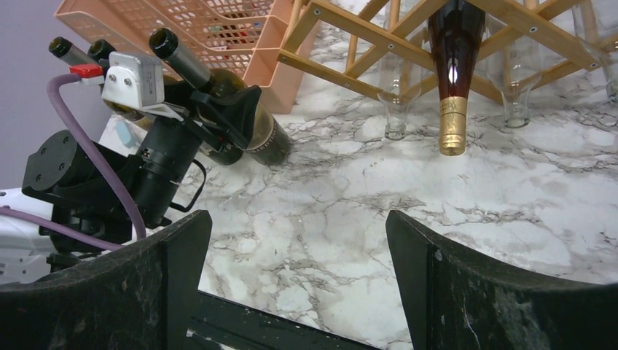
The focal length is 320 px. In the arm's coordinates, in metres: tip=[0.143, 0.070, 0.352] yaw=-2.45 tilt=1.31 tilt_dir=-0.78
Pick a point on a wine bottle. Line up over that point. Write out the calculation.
Wine bottle: pixel (455, 25)
Spot straight below the gripper: (393, 283)
Offset right in the picture ≈ 0.123 m
Offset up in the picture ≈ 0.267 m
Picture right, in the arm's axes = (cos(yaw), sin(yaw)) = (cos(-2.45), sin(-2.45)) = (-0.770, -0.638)
Picture up, in the arm's axes = (-sin(yaw), cos(yaw)) = (0.638, -0.770)
Move = offset right · picture right + offset up · picture up = 0.123 · (-0.770, -0.638) + 0.267 · (0.638, -0.770) = (0.076, -0.284) m
New position = tip + move = (0.143, 0.070) + (0.076, -0.284) = (0.219, -0.214) m
Length of the move = √(0.076² + (-0.284)²) = 0.294 m
Lined up before the move (within 0.02 m)? 0.294 ≥ 0.02, so no
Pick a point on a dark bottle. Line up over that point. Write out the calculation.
Dark bottle: pixel (217, 83)
Spot straight below the gripper: (393, 283)
Offset right in the picture ≈ -0.150 m
Offset up in the picture ≈ 0.210 m
Picture right, in the arm's axes = (cos(yaw), sin(yaw)) = (cos(-2.45), sin(-2.45)) = (-0.770, -0.638)
Picture up, in the arm's axes = (-sin(yaw), cos(yaw)) = (0.638, -0.770)
Move = offset right · picture right + offset up · picture up = -0.150 · (-0.770, -0.638) + 0.210 · (0.638, -0.770) = (0.249, -0.066) m
New position = tip + move = (0.143, 0.070) + (0.249, -0.066) = (0.392, 0.004) m
Length of the move = √(0.249² + (-0.066)²) = 0.258 m
Lined up before the move (within 0.02 m)? 0.258 ≥ 0.02, so no
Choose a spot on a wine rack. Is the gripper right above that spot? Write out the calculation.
Wine rack: pixel (526, 17)
Spot straight below the gripper: (393, 283)
Offset right in the picture ≈ 0.189 m
Offset up in the picture ≈ 0.244 m
Picture right, in the arm's axes = (cos(yaw), sin(yaw)) = (cos(-2.45), sin(-2.45)) = (-0.770, -0.638)
Picture up, in the arm's axes = (-sin(yaw), cos(yaw)) = (0.638, -0.770)
Move = offset right · picture right + offset up · picture up = 0.189 · (-0.770, -0.638) + 0.244 · (0.638, -0.770) = (0.010, -0.308) m
New position = tip + move = (0.143, 0.070) + (0.010, -0.308) = (0.153, -0.238) m
Length of the move = √(0.010² + (-0.308)²) = 0.308 m
Lined up (within 0.02 m)? 0.308 ≥ 0.02, so no
